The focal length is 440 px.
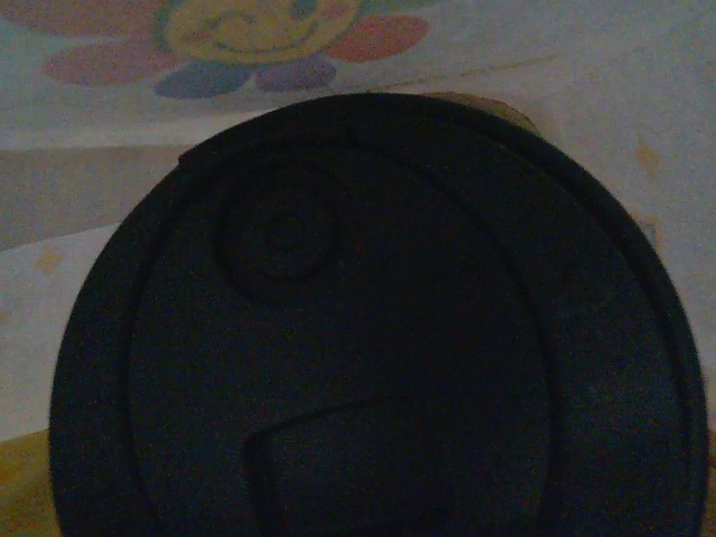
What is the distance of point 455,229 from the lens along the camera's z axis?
0.212 feet

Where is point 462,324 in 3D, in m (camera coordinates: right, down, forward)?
(0.015, 0.008, 0.061)

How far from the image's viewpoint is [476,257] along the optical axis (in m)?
0.063

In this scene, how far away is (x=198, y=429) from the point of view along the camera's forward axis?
61 millimetres

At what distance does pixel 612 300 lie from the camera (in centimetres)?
6.0

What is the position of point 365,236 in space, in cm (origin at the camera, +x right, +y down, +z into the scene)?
(0.2, -0.5, 6.6)

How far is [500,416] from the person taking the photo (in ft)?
0.190

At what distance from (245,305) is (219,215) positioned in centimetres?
1.5

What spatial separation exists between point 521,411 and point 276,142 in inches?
2.11

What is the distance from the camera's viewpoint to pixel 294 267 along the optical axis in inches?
2.56

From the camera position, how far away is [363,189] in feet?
0.223

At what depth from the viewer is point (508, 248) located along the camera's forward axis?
6.3 centimetres

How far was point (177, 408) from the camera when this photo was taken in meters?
0.062

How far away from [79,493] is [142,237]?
0.121 ft

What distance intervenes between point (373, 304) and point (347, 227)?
1.2 centimetres

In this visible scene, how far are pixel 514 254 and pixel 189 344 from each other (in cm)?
4.9

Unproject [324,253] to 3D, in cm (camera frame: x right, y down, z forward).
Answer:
(-0.4, -0.2, 6.5)

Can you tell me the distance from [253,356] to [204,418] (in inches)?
0.43
